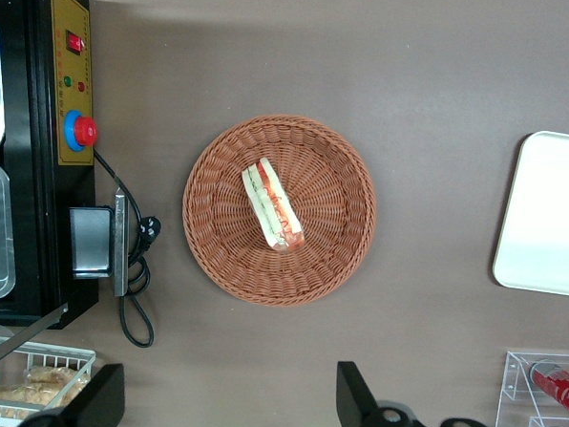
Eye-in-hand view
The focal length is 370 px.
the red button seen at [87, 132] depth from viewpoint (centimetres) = 51.6
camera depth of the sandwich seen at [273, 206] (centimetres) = 51.0
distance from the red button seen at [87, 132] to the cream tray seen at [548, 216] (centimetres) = 73.4
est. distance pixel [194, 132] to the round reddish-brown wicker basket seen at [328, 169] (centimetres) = 22.3
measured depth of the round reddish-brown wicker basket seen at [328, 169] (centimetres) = 59.0
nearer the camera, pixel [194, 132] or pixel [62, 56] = pixel [62, 56]
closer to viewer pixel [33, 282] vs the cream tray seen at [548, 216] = pixel [33, 282]
